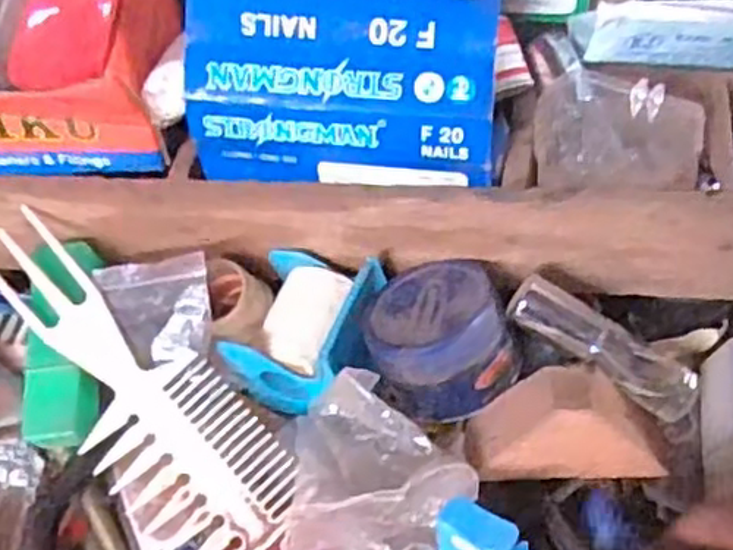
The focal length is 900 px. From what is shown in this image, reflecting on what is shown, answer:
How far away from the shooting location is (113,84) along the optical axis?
376 mm

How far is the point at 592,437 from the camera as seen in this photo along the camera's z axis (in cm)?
34.8

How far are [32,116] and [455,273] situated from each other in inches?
7.69

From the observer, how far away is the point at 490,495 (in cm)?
39.2

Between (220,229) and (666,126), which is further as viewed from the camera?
(220,229)

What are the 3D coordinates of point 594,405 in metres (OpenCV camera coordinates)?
(0.091, 0.052, 0.351)

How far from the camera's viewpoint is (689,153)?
37.7 centimetres

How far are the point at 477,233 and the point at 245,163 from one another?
10.5 cm

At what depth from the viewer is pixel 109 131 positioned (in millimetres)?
410

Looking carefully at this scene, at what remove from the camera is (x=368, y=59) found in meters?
0.362

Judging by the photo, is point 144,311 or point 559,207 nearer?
point 559,207

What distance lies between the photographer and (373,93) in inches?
14.29

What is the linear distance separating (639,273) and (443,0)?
0.148m

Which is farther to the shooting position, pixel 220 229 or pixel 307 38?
pixel 220 229

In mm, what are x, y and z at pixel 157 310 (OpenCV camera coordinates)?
(-91, 16, 409)

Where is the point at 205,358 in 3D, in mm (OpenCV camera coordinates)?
(-70, 37, 407)

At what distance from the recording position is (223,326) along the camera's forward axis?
0.408 metres

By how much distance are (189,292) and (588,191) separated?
178mm

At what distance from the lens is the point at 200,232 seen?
1.406 ft

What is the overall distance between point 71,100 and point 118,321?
0.320 feet

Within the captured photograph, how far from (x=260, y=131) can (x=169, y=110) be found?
0.142 ft
